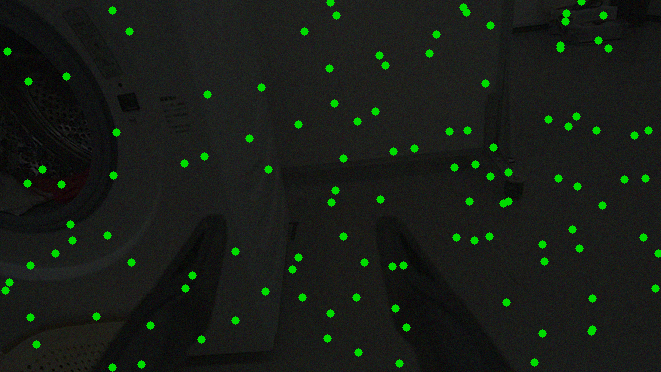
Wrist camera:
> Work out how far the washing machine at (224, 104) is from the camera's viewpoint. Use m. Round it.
0.50
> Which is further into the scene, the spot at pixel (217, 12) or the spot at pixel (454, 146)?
spot at pixel (454, 146)
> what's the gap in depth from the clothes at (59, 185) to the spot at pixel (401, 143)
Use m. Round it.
0.53
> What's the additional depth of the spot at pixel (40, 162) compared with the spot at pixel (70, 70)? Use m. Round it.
0.21
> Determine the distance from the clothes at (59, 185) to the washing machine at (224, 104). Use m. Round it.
0.30
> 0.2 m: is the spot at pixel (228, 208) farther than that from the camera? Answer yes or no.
Yes
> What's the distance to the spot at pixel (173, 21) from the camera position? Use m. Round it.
0.40
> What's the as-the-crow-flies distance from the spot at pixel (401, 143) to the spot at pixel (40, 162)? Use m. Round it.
0.83
